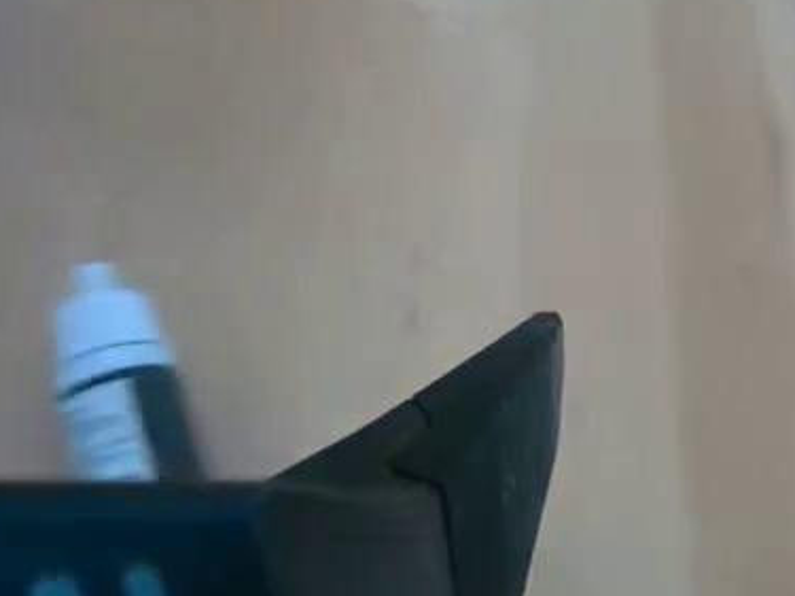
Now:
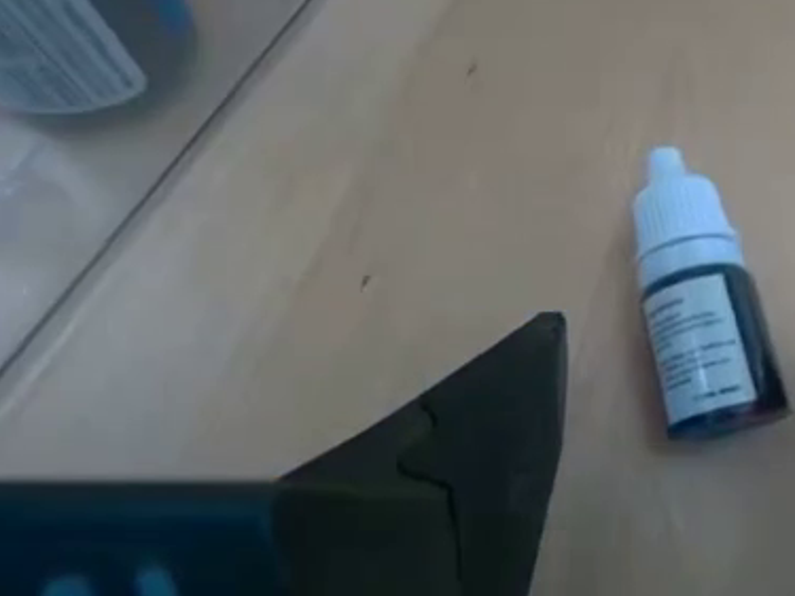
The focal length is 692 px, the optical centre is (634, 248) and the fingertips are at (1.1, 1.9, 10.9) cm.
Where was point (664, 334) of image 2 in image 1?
[79, 431]
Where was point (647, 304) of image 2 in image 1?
[65, 405]
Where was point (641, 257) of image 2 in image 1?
[60, 364]
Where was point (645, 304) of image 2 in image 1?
[63, 405]
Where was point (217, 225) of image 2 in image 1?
out of view
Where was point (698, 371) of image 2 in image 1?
[105, 464]
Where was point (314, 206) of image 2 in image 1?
out of view
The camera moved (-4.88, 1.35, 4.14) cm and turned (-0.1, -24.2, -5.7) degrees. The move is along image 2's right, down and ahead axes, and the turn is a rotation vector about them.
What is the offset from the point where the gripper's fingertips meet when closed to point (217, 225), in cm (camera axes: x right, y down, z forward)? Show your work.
In image 1: out of view, so can't triangulate
Depth by eye ≈ 11.4 cm
Right of the camera = (x - centre x) · depth / focal length = (217 - 634) · 11.4 / 692 = -6.9 cm
Down from the camera = (y - centre y) · depth / focal length = (225 - 248) · 11.4 / 692 = -0.4 cm
From the fingertips = (right, down, depth) - fingertips = (-6.9, -0.4, 11.4) - (1.1, 1.9, 10.9) = (-8.0, -2.3, 0.5) cm
Between the fingers? no
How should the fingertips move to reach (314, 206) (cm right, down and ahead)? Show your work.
In image 1: out of view, so can't triangulate
Depth by eye ≈ 11.8 cm
Right of the camera = (x - centre x) · depth / focal length = (314 - 634) · 11.8 / 692 = -5.5 cm
Down from the camera = (y - centre y) · depth / focal length = (206 - 248) · 11.8 / 692 = -0.7 cm
From the fingertips = (right, down, depth) - fingertips = (-5.5, -0.7, 11.8) - (1.1, 1.9, 10.9) = (-6.6, -2.6, 0.9) cm
Between the fingers? no
